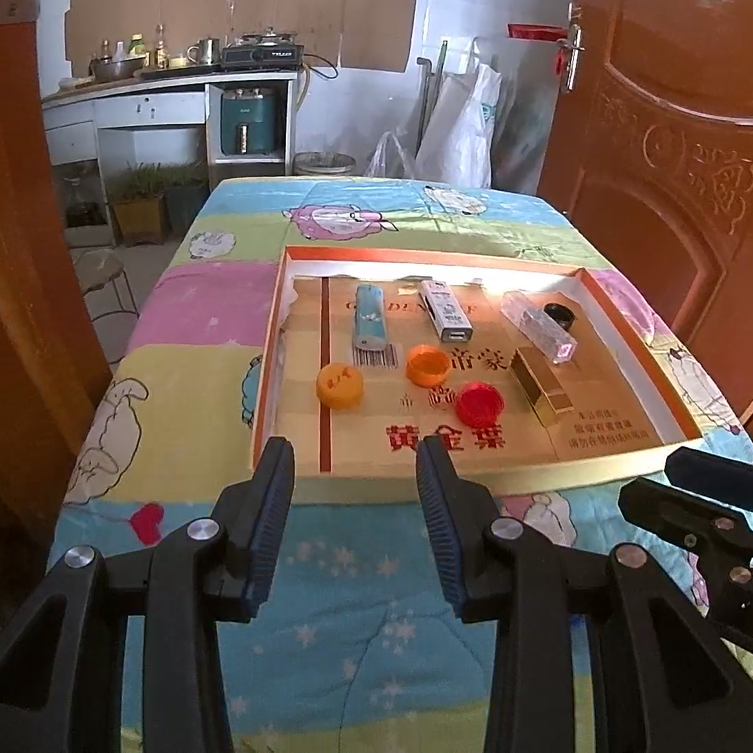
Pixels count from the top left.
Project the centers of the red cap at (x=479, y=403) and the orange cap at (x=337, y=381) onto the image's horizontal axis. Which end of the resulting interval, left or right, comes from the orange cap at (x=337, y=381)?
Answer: Left
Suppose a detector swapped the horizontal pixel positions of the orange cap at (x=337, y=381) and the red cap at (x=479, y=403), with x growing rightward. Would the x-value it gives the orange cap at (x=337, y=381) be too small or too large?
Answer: Too large
